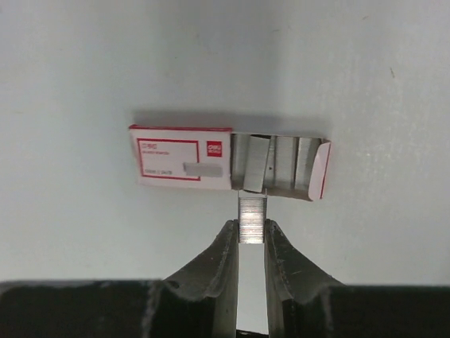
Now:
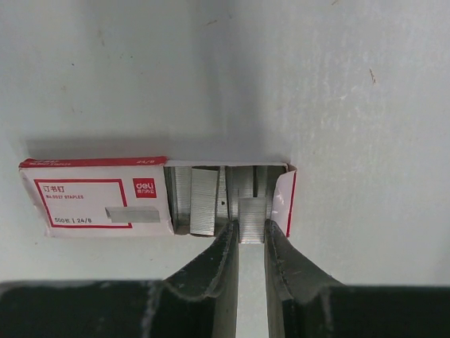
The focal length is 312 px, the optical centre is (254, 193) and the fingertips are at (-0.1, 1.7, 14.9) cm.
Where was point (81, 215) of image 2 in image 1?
[165, 167]
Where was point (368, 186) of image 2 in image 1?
[387, 162]
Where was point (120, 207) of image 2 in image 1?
[194, 163]
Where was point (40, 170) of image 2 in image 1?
[142, 131]
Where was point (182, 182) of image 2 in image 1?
[241, 147]
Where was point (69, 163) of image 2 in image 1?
[162, 127]
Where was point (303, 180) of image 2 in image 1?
[335, 153]
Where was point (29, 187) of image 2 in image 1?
[133, 143]
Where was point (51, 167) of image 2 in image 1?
[150, 129]
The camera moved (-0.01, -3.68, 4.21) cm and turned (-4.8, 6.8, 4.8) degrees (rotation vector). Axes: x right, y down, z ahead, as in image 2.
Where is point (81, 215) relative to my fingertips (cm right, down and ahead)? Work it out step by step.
In image 1: (165, 167)
Lens distortion: small
Corrected for the turn = (165, 167) rotated by (4.8, -6.8, -4.8) degrees = (119, 148)
Parallax in y = 148 - 215 = -67 px
Pixels from centre = 148 - 193 = -45 px
Depth = (focal length * move down - pixels from centre * move ahead) / parallax = (312 * (-3.68) - (-45) * 4.21) / (-67) = (-1148.16 - (-189.45)) / (-67) = -958.71 / (-67) = 14.3 cm
Right of the camera = (x - centre x) * depth / focal length = (81 - 254) * 14.3 / 312 = -7.9 cm
Down from the camera = (y - centre y) * depth / focal length = (215 - 193) * 14.3 / 312 = 1.0 cm
Offset = (right, down, depth) - fingertips = (-7.9, 1.0, 14.3) - (-0.1, 1.7, 14.9) = (-7.8, -0.7, -0.6) cm
Is that point where the fingertips would close? no
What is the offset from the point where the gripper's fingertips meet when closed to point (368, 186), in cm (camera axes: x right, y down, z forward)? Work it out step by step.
In image 1: (387, 162)
Lens distortion: small
Corrected for the turn = (387, 162) rotated by (4.8, -6.8, -4.8) degrees = (343, 128)
Parallax in y = 128 - 186 = -58 px
Pixels from centre = 128 - 193 = -65 px
Depth = (focal length * move down - pixels from centre * move ahead) / parallax = (312 * (-3.68) - (-65) * 4.21) / (-58) = (-1148.16 - (-273.65)) / (-58) = -874.51 / (-58) = 15.1 cm
Right of the camera = (x - centre x) * depth / focal length = (368 - 254) * 15.1 / 312 = 5.5 cm
Down from the camera = (y - centre y) * depth / focal length = (186 - 193) * 15.1 / 312 = -0.3 cm
Offset = (right, down, depth) - fingertips = (5.5, -0.3, 15.1) - (-0.1, 1.7, 14.9) = (5.6, -2.0, 0.2) cm
Is that point where the fingertips would close? no
